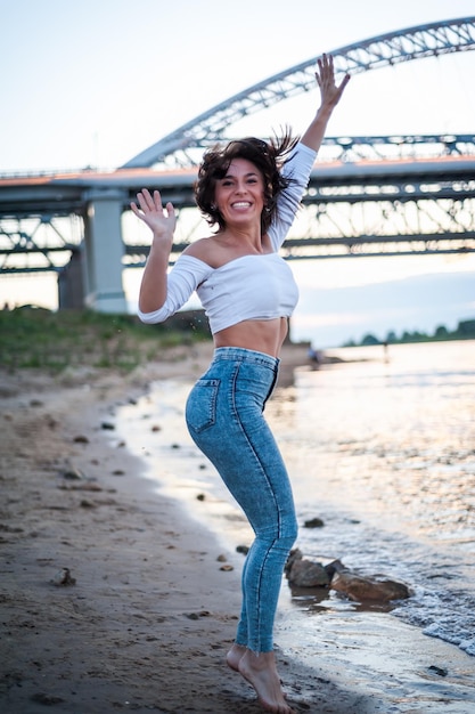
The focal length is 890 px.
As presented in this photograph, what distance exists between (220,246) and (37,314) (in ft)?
97.6

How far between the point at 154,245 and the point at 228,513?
361cm

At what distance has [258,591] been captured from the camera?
8.70 ft

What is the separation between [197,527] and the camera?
5.28m

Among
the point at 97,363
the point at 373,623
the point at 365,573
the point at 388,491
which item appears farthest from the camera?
the point at 97,363

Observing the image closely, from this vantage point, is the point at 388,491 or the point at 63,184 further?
the point at 63,184

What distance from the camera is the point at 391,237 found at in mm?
46375

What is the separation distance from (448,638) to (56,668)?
4.93 ft

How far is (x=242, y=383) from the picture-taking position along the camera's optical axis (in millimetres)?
2637

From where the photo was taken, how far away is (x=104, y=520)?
5059 mm

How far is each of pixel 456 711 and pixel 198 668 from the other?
31.4 inches

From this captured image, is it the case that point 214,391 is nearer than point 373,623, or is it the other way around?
point 214,391

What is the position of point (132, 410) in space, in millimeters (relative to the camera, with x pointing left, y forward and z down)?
(1695, 14344, 857)

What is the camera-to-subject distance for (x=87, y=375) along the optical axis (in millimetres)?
18984

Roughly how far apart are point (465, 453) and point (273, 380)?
6.60 meters

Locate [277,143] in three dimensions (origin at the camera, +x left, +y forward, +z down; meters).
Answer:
(-0.14, 3.12, -0.75)

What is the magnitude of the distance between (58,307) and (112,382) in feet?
155

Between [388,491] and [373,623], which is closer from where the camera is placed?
[373,623]

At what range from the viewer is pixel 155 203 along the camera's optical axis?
269 cm

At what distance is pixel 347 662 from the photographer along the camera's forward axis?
3.04 m

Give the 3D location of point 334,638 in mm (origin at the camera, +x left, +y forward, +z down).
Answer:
(-364, 3330, 1054)

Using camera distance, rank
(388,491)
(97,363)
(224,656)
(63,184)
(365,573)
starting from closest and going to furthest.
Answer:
(224,656) → (365,573) → (388,491) → (97,363) → (63,184)

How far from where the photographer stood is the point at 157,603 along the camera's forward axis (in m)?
3.50
